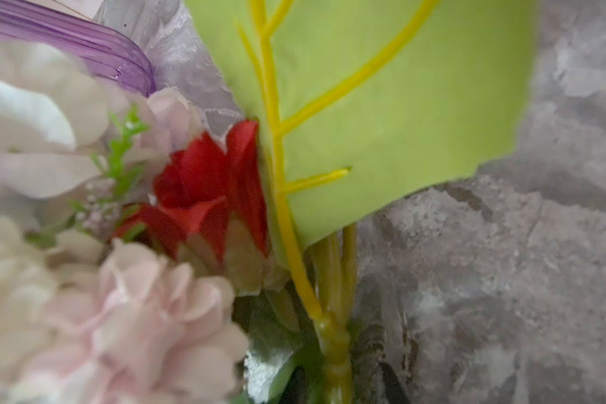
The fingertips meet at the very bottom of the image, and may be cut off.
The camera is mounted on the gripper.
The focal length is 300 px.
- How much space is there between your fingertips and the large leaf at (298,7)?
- about 9.5 cm
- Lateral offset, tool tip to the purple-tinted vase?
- left: 21.2 cm
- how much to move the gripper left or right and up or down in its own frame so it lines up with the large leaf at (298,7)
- left: 1.4 cm, up: 9.4 cm
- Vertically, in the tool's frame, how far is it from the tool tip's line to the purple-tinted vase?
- up: 10.2 cm
